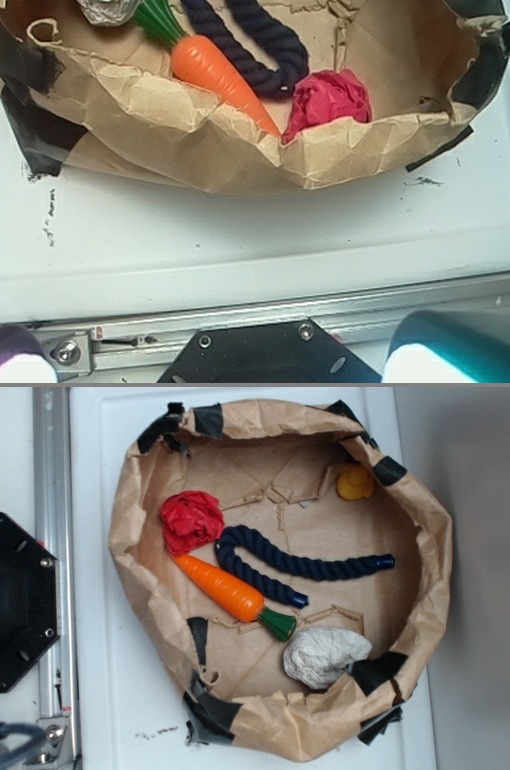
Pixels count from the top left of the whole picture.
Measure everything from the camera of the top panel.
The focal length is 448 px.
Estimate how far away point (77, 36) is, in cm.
28.2
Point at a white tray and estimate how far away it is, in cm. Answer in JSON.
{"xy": [240, 244], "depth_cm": 28.4}
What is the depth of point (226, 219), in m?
0.284
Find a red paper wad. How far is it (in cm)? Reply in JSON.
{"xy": [327, 103], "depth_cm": 26.9}
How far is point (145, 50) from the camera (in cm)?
28.3
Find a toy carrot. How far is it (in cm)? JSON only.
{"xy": [209, 62], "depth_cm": 26.3}
